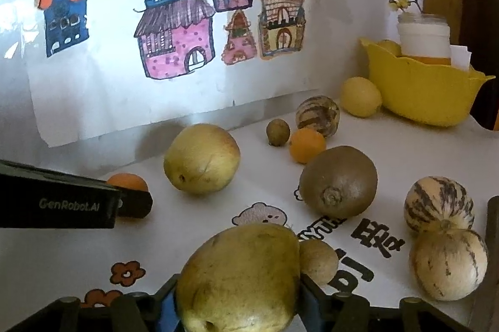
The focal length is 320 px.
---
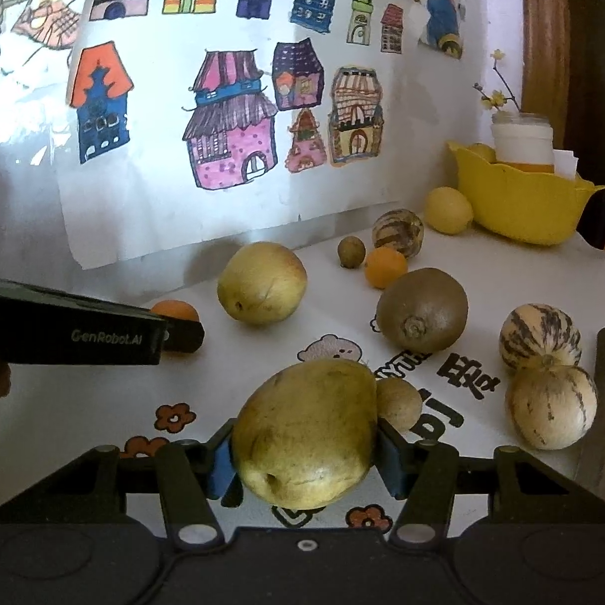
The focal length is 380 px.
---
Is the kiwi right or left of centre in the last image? Right.
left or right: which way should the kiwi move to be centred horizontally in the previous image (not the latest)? Left.
